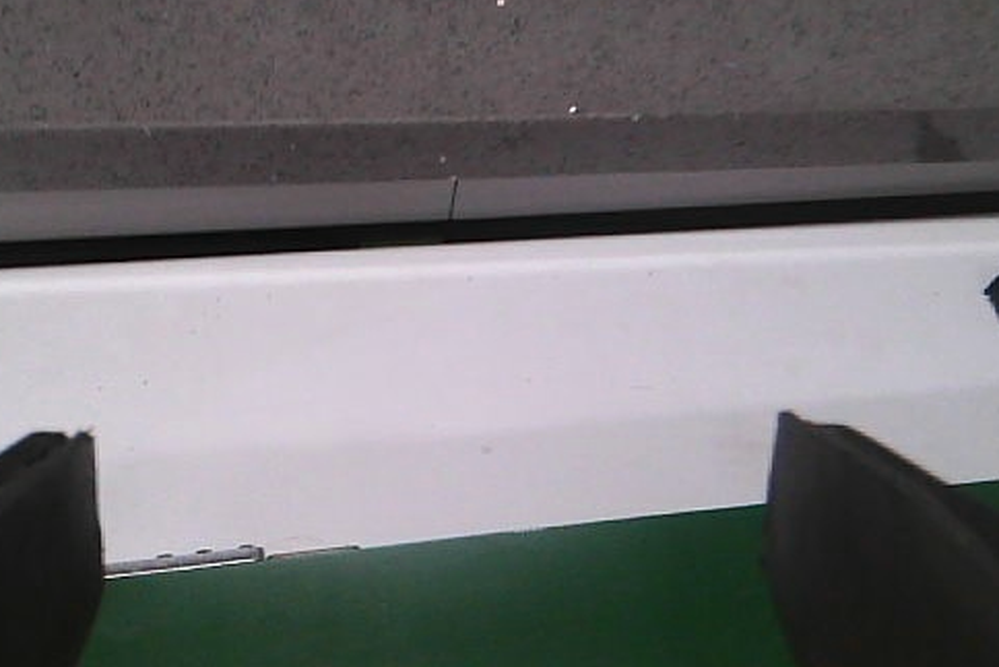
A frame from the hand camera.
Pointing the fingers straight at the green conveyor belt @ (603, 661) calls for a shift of 0.060 m to the right and 0.175 m down.
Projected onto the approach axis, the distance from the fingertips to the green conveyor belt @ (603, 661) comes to 0.179 m.
